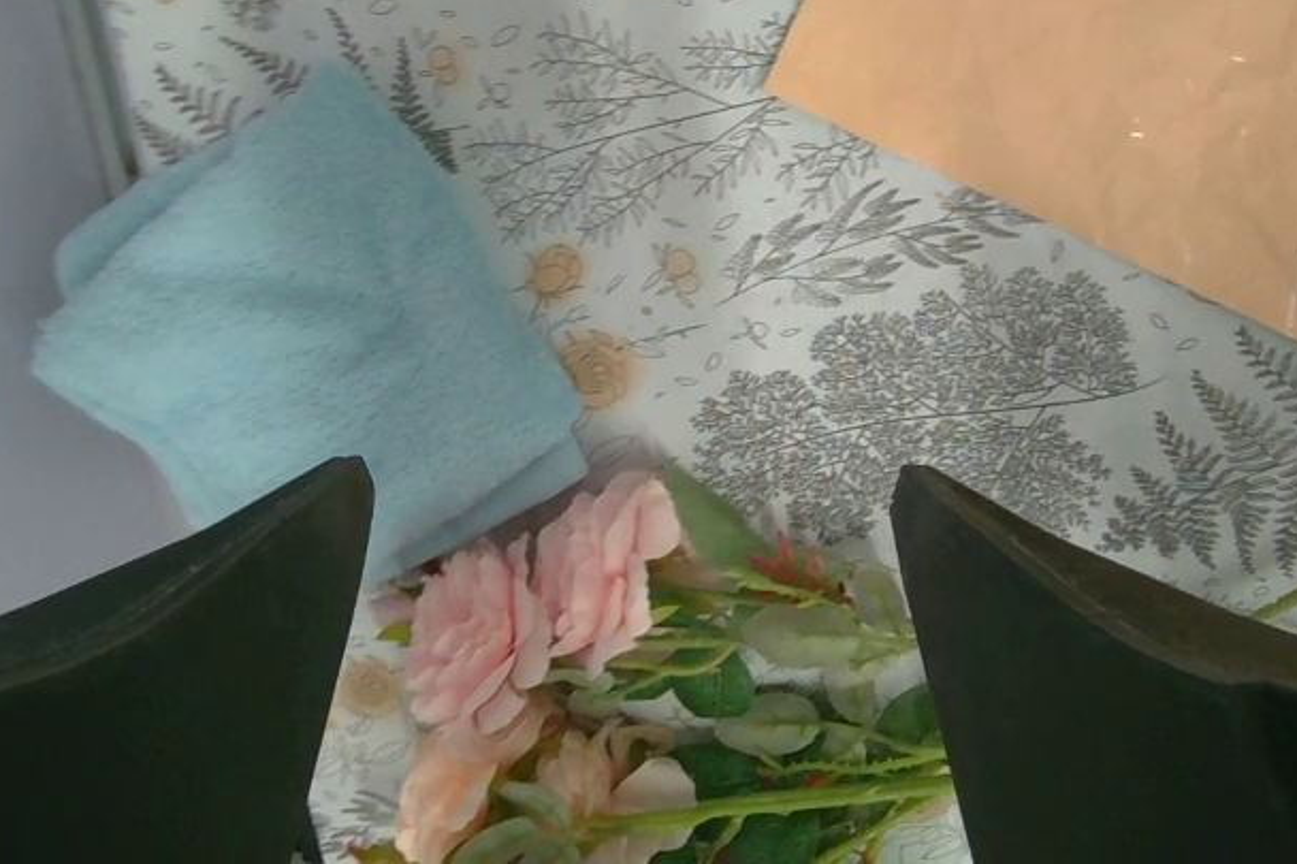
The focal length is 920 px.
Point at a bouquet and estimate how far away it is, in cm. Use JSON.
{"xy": [621, 617], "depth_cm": 30.1}
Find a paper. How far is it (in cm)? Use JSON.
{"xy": [1199, 41], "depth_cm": 28.0}
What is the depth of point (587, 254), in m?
0.33
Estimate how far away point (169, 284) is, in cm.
31.2
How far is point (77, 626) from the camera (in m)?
0.08
